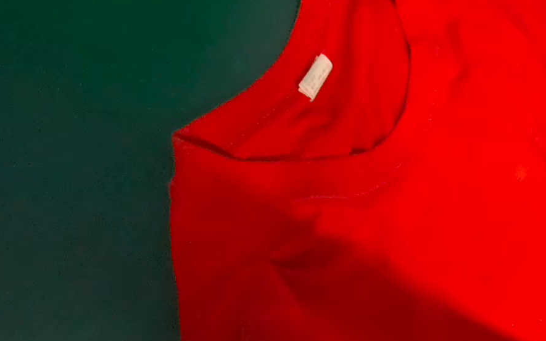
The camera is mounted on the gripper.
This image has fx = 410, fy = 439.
- At what distance from the camera does point x=341, y=126 appear? I need it in cm. Number only.
= 22.9
- How far is point x=107, y=83 from me, looking through this camera? I need it in cm. Number only.
= 22.4
- Please tell me the depth of point x=187, y=320 as seen from the camera. I need it in cm. Number only.
= 19.7
- Quick one: depth of point x=97, y=86? I need it in cm. Number only.
= 22.2
- does the camera sit more than 10 cm from point x=47, y=118
True or false?
= true
- What distance is there between point x=107, y=83 and point x=341, y=126? I need it in cm. Number only.
= 11.3
- i need the depth for point x=388, y=201
I need it in cm. Number only.
= 22.5
- Give me the depth of point x=113, y=215. I need it in cm. Number only.
= 21.0
